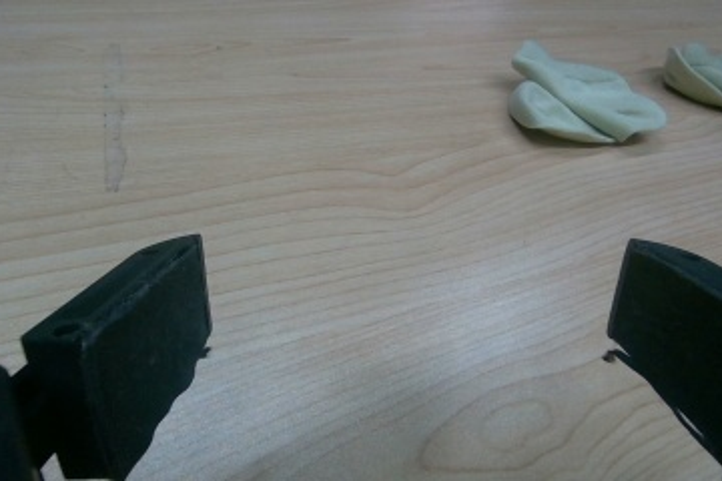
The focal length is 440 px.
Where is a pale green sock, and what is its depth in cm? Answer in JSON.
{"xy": [588, 87], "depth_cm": 27.1}
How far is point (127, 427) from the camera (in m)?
0.06
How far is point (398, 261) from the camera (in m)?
0.17
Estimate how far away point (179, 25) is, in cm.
31.3
